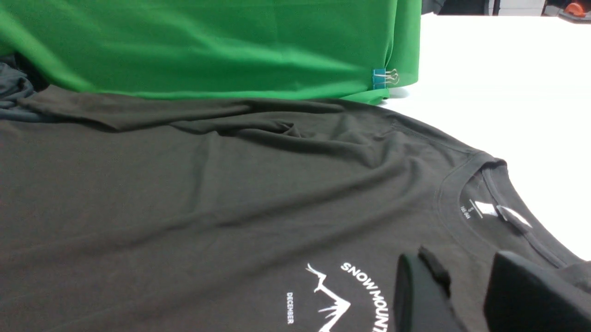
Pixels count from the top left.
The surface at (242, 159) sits 48.7 cm from the camera.
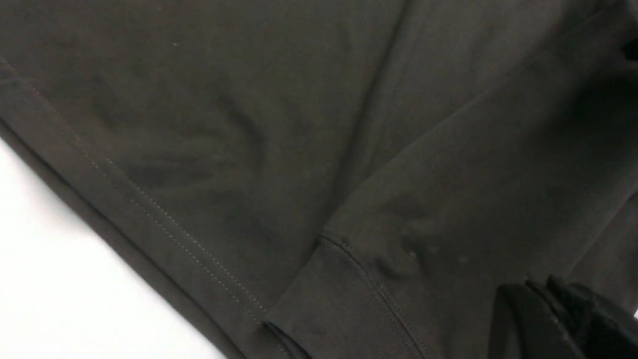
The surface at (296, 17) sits 31.0 cm from the camera.
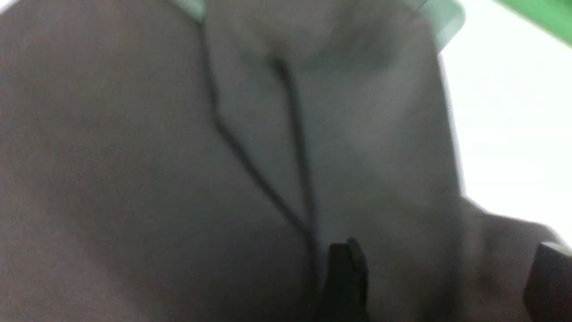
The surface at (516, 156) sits 16.2 cm from the camera.
